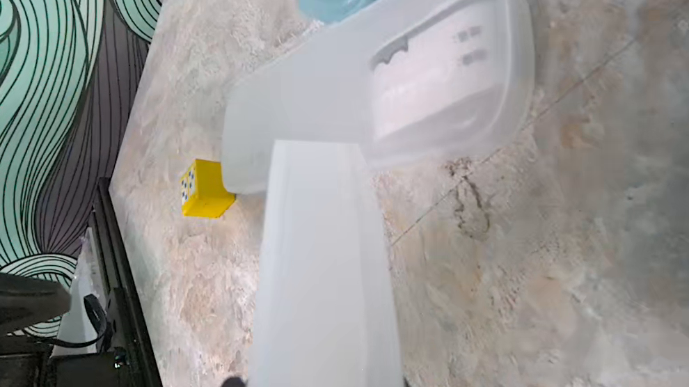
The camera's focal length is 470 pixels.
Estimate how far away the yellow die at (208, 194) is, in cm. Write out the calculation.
Physical span ≈ 3.8 cm
Edges: (208, 161), (208, 217)
Span in the image = 217 − 161 = 56 px
Distance = focal length × physical span / span in the image = 470 × 3.8 / 56 = 31.9 cm
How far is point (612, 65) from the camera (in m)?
0.145
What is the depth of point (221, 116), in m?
0.377
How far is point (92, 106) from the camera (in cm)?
63.8
